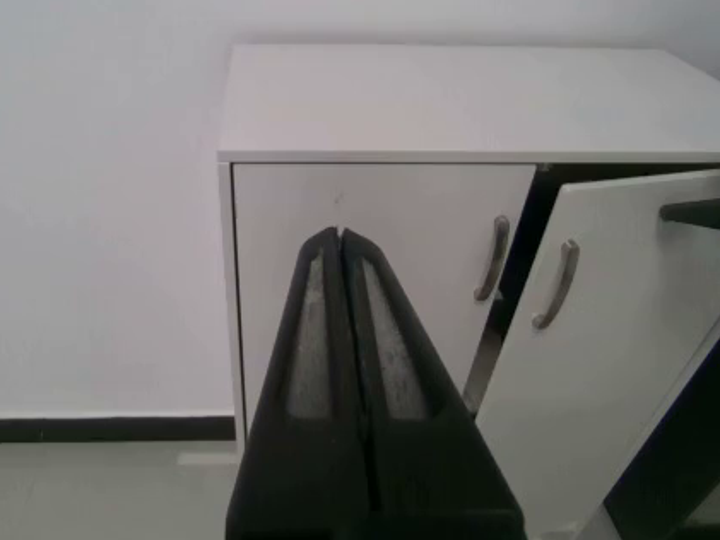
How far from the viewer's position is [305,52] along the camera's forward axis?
0.568 meters

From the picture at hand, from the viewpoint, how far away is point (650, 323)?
0.567 meters

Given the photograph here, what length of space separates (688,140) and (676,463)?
21.62 inches

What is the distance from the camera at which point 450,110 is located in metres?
0.470

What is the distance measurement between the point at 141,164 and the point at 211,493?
580 millimetres

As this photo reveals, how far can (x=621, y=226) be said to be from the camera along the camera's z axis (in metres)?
0.482

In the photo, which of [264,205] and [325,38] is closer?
[264,205]

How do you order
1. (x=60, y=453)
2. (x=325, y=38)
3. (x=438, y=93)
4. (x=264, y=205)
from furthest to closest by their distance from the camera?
(x=60, y=453) → (x=325, y=38) → (x=438, y=93) → (x=264, y=205)

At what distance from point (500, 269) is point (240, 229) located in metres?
0.223

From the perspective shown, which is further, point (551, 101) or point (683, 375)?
point (683, 375)

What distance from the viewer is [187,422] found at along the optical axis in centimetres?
96.9

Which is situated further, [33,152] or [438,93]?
[33,152]

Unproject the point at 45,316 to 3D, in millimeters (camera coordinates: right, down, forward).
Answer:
(-468, 70, 785)

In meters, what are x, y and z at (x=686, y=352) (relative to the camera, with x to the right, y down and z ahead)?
(0.325, 0.084, 0.605)

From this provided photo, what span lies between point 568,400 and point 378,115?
1.243ft

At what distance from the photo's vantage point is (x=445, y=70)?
55.1 centimetres

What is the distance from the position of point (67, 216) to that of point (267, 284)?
0.386 m

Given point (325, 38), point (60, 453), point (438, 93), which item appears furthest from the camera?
point (60, 453)

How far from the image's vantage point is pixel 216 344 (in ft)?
2.843

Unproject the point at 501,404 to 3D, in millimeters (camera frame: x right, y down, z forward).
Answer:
(147, 142, 614)

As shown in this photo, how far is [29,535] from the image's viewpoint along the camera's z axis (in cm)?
84.5

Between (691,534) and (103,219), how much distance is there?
93.4cm

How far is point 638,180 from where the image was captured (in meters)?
0.458
